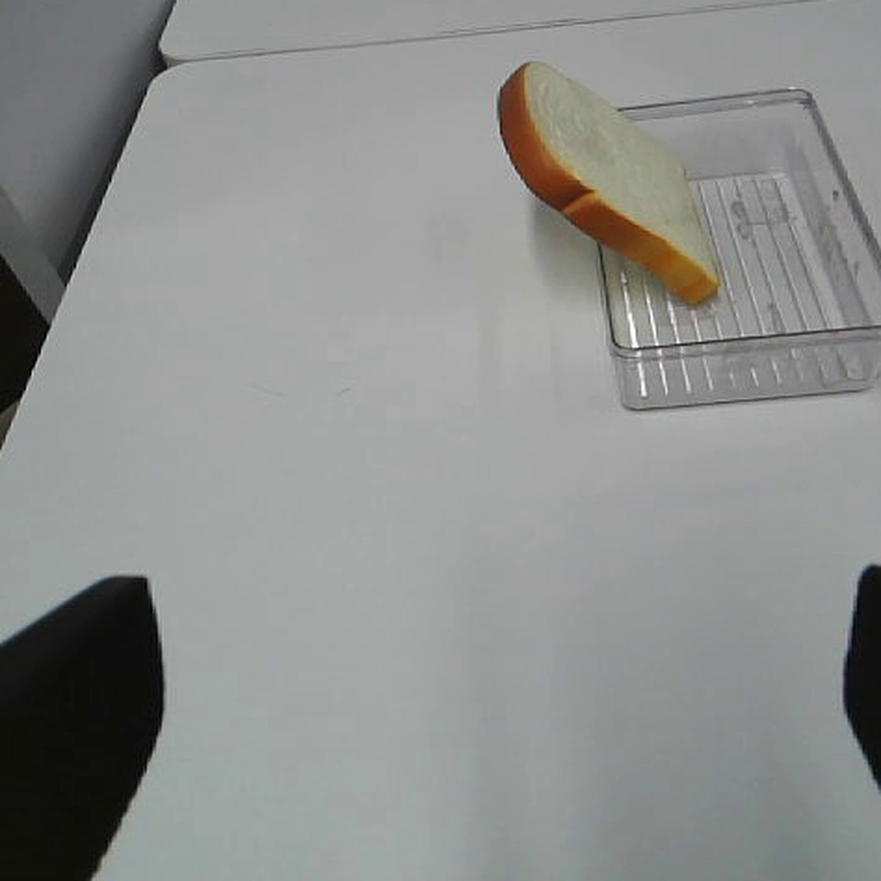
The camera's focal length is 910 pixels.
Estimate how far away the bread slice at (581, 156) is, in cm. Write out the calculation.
True size ~ 14.0 cm
Edge pixels: (498, 95), (713, 254)
Size in the image = sqrt((713 - 498)**2 + (254 - 95)**2) = 267 px
Depth = focal length * true size / size in the image = 910 * 14.0 / 267 = 47.7 cm
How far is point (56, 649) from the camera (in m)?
0.096
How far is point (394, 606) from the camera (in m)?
0.390
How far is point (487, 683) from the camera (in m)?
0.364
